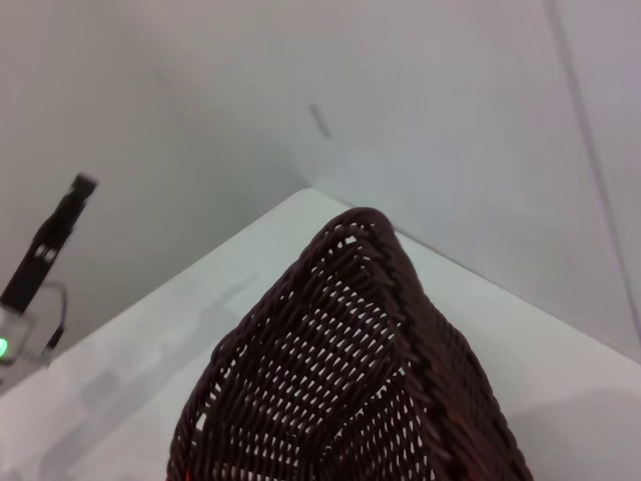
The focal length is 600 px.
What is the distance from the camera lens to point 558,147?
40.3cm

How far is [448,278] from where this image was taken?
2.123 feet

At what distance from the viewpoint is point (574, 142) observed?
38.8cm
